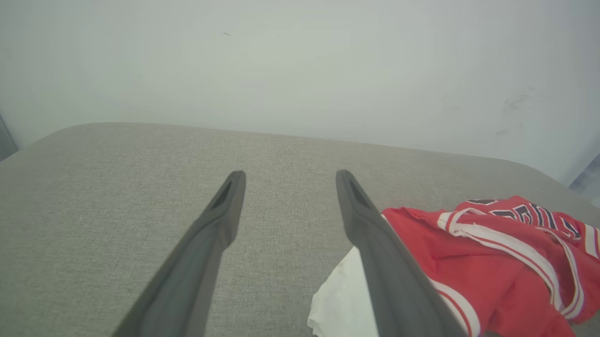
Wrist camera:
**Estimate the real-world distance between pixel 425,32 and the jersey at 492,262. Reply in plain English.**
It's about 553 millimeters.

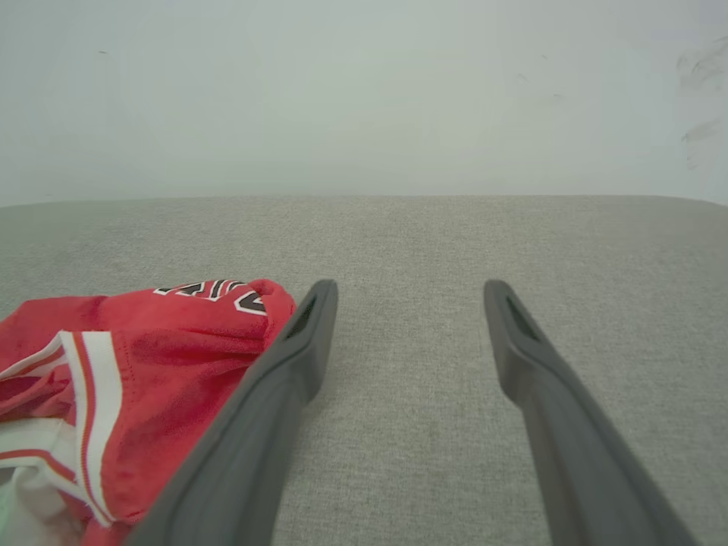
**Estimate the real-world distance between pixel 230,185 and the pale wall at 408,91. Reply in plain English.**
It's about 344 millimeters.

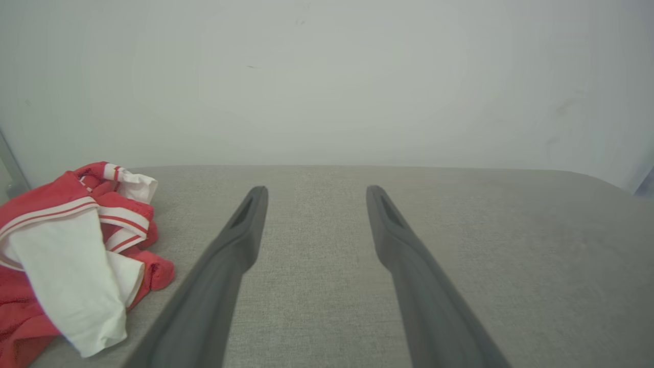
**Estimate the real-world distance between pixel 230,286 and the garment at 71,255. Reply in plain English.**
It's about 222 millimeters.

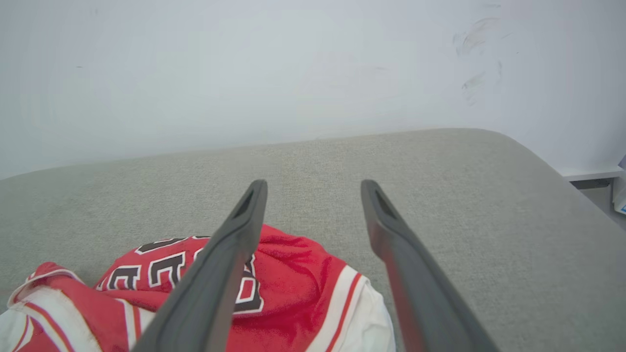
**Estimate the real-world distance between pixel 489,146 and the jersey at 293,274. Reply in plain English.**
It's about 364 millimeters.

